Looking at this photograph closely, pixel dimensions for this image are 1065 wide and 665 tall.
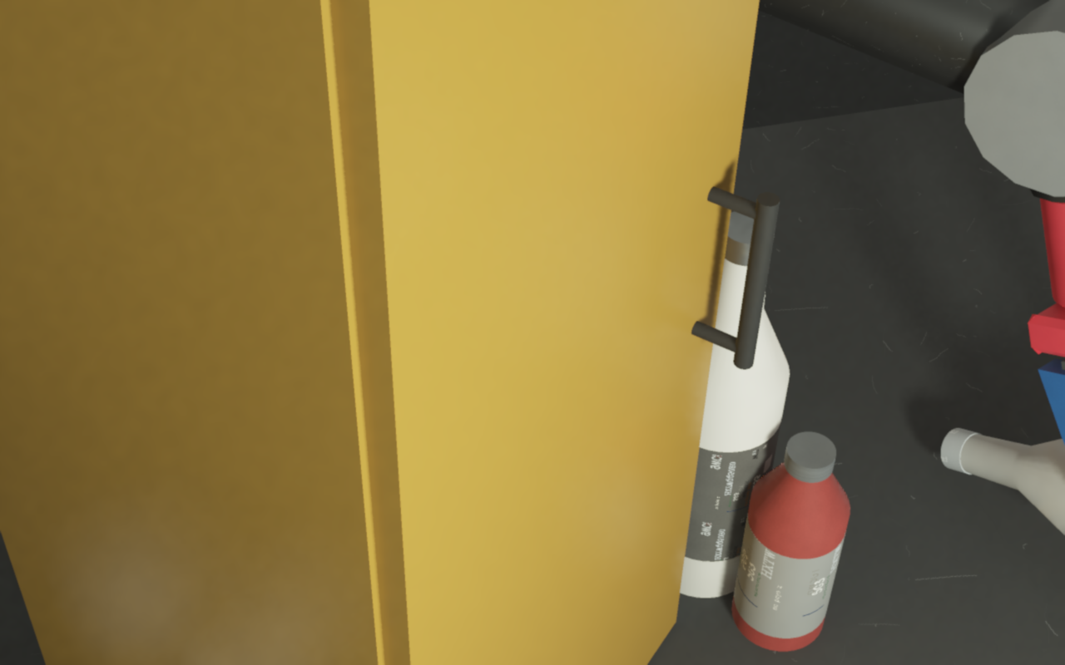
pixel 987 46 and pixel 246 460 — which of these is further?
pixel 987 46

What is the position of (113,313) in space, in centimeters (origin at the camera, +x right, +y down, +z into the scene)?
(-16.5, -0.7, 63.6)

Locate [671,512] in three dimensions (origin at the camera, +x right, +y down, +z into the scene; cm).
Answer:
(8.3, 10.8, 96.7)

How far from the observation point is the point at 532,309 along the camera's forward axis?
0.65 meters

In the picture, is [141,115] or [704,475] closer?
[141,115]

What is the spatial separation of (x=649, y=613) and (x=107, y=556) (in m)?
0.37

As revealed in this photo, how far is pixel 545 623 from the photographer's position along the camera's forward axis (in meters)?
0.83

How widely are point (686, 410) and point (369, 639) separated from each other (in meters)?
0.28

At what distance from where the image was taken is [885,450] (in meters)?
1.21

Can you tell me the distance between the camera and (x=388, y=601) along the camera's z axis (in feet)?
2.18

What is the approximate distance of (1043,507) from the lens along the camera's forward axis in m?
1.07

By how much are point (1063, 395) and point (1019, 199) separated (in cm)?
47.0

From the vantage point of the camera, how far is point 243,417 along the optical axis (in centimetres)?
63.1

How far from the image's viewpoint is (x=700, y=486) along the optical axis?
1.03 metres

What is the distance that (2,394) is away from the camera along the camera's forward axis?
2.413 ft

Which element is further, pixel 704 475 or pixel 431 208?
pixel 704 475

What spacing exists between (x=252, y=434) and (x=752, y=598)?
50.6 centimetres
